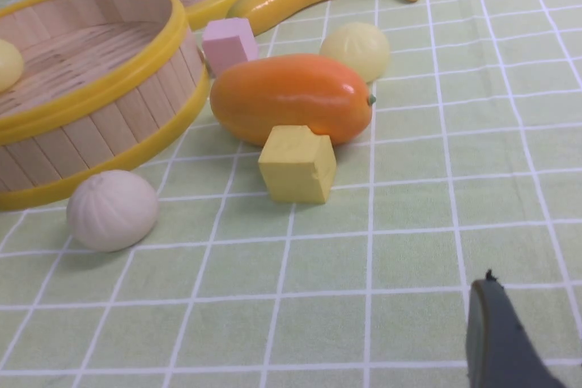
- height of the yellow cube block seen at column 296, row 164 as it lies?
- 3.4 cm
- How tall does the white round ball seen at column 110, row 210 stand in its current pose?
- 4.0 cm
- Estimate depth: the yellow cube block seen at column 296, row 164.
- 29.1 cm
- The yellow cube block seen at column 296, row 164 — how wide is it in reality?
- 4.9 cm
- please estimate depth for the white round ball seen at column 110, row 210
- 29.2 cm
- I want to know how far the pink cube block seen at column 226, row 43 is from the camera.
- 41.5 cm
